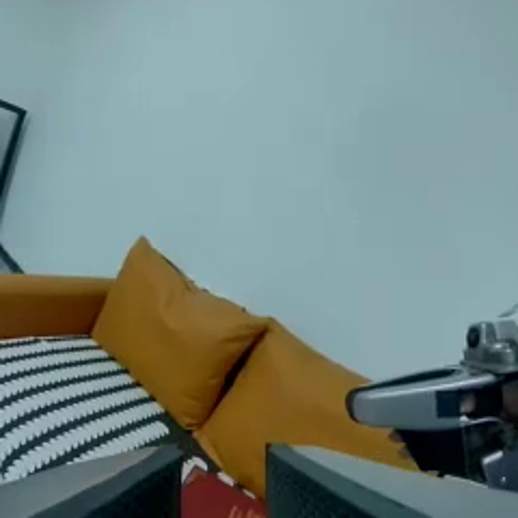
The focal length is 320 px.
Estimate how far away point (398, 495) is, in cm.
6.9
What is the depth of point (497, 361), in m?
0.19
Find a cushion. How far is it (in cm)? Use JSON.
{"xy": [180, 337], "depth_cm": 78.8}
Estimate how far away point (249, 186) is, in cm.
97.5
